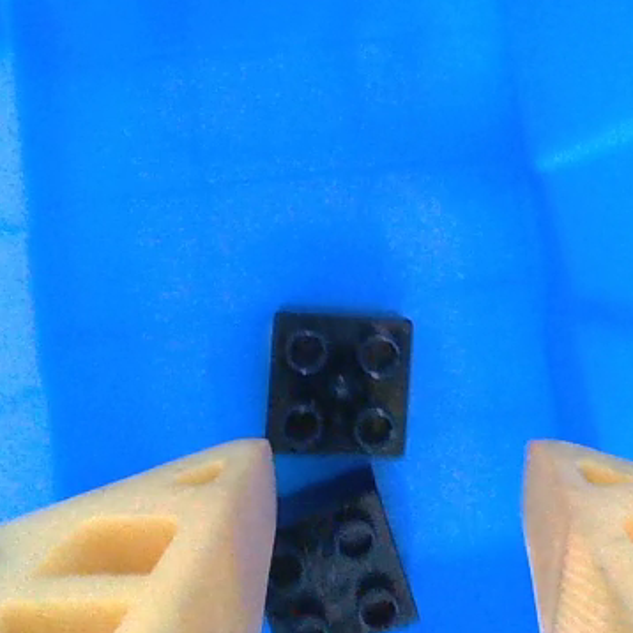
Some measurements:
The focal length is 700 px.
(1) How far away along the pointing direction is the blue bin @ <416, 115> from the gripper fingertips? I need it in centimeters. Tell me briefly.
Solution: The approach depth from the fingertips to the blue bin @ <416, 115> is about 10.7 cm.
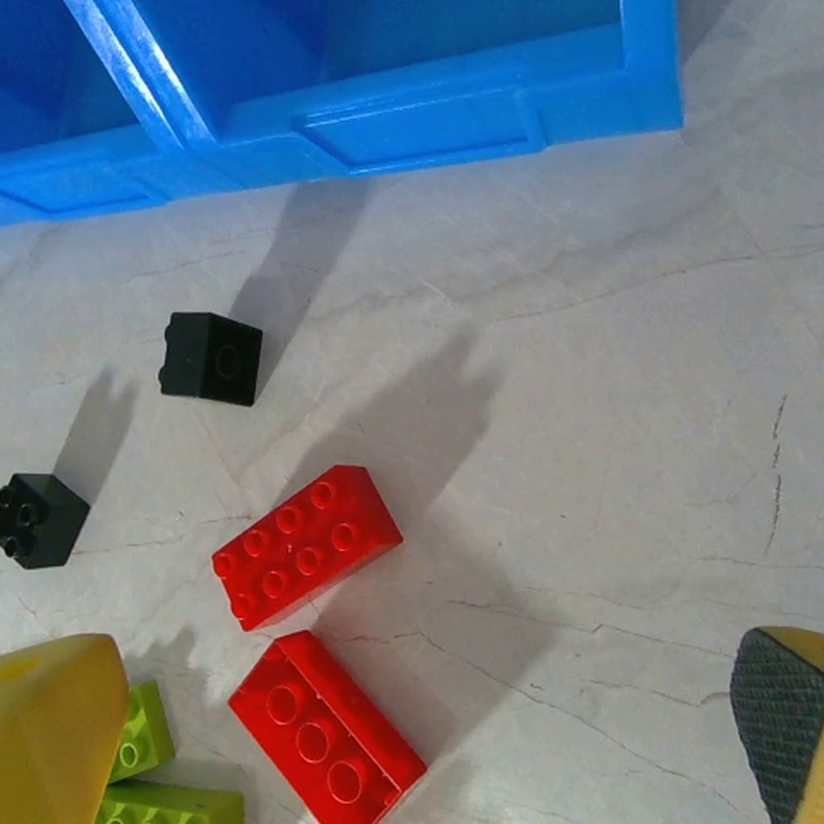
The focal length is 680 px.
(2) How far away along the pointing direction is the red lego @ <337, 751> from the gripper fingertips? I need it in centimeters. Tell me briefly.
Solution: The approach depth from the fingertips to the red lego @ <337, 751> is about 7.9 cm.
